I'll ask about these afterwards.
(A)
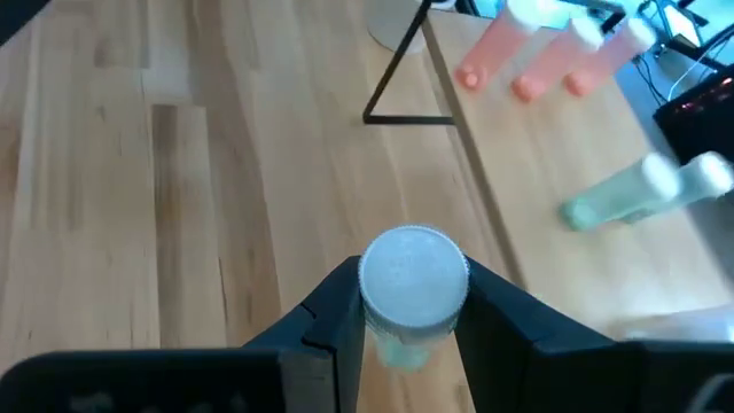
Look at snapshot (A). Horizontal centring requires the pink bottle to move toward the left.
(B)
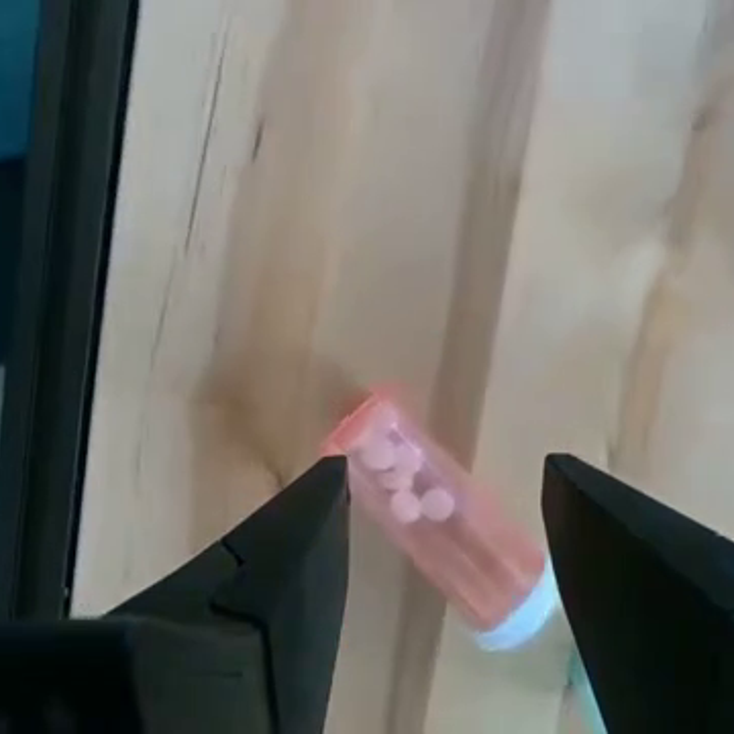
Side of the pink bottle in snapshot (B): right.
